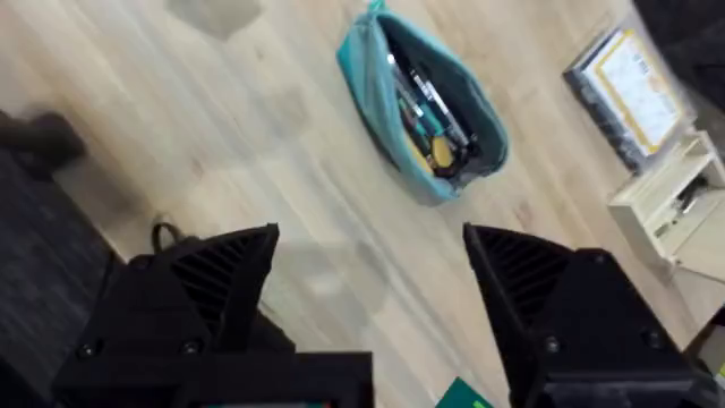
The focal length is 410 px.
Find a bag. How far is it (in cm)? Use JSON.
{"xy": [374, 81], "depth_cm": 43.4}
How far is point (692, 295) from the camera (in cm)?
67.9
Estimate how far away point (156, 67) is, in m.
0.428
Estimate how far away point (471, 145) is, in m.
0.499
